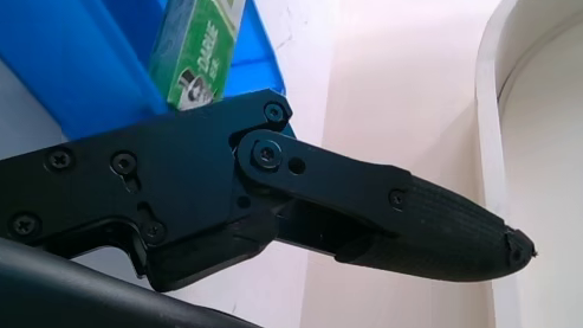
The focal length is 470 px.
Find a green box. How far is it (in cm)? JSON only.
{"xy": [200, 31], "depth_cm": 24.3}
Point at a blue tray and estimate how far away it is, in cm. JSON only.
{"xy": [53, 44], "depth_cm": 20.5}
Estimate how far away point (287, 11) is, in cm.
60.8
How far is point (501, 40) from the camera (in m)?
0.82
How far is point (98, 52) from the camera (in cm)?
20.4
